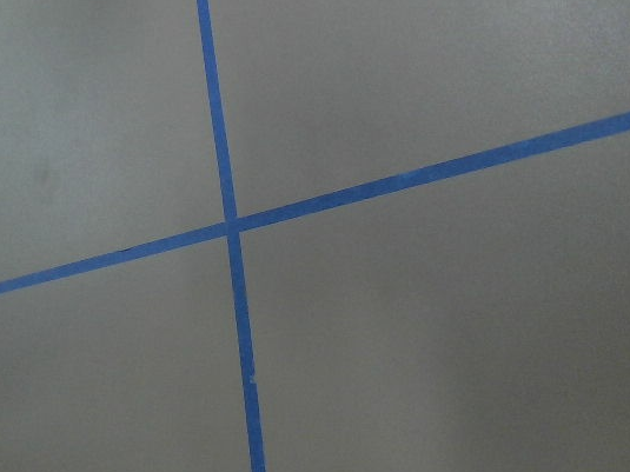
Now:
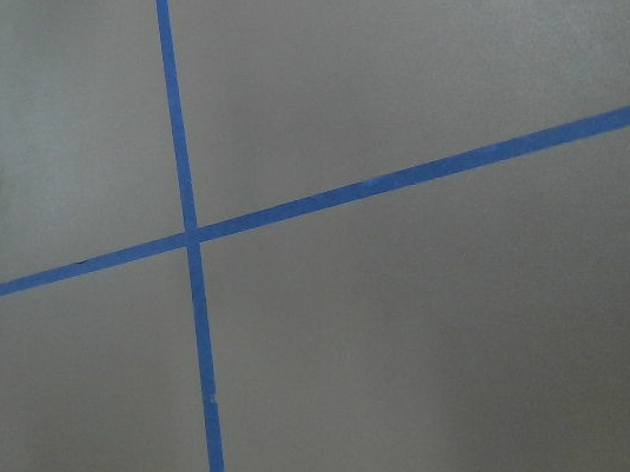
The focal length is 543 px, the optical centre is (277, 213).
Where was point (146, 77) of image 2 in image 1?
[187, 74]
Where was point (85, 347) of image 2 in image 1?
[129, 331]
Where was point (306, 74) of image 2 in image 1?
[343, 72]
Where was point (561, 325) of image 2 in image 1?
[590, 312]
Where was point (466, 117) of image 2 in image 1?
[500, 113]
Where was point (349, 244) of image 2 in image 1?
[384, 234]
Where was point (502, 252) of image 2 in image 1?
[533, 243]
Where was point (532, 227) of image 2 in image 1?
[563, 219]
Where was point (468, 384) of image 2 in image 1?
[499, 367]
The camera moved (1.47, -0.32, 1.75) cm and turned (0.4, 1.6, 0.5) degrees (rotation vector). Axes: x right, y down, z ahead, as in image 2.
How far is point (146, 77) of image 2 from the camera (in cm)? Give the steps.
In image 1: (187, 74)
Lens distortion: small
Corrected for the turn = (187, 74) rotated by (-0.4, -1.6, -0.5) degrees = (170, 78)
Shift in x = 170 - 146 = 24 px
Pixels from centre = 170 - 277 = -107 px
Depth = (focal length × move right - pixels from centre × move ahead) / shift = (543 × 1.47 - (-107) × 1.75) / 24 = (798.21 - (-187.25)) / 24 = 985.46 / 24 = 41.1 cm
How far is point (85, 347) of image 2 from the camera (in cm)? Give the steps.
In image 1: (129, 331)
Lens distortion: small
Corrected for the turn = (129, 331) rotated by (-0.4, -1.6, -0.5) degrees = (113, 337)
Shift in x = 113 - 85 = 28 px
Pixels from centre = 113 - 277 = -164 px
Depth = (focal length × move right - pixels from centre × move ahead) / shift = (543 × 1.47 - (-164) × 1.75) / 28 = (798.21 - (-287)) / 28 = 1085.21 / 28 = 38.8 cm
